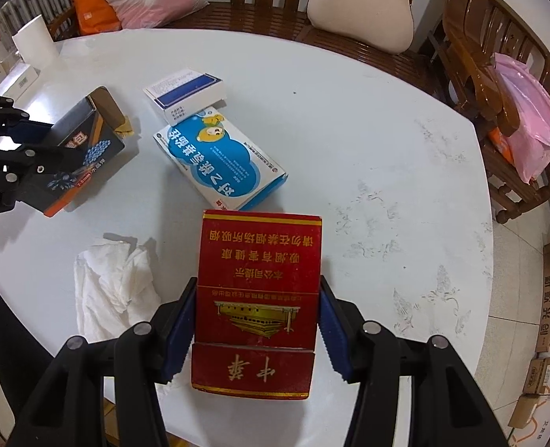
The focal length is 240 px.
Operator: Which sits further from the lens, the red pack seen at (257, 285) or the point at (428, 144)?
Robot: The point at (428, 144)
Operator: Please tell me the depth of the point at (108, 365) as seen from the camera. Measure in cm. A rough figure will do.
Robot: 6 centimeters
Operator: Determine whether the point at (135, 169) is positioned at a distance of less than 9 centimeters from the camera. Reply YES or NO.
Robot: NO
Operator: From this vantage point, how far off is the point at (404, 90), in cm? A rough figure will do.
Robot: 28 centimeters
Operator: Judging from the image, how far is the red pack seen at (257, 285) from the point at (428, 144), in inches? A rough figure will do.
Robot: 11 inches
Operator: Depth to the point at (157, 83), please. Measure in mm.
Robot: 212 millimeters
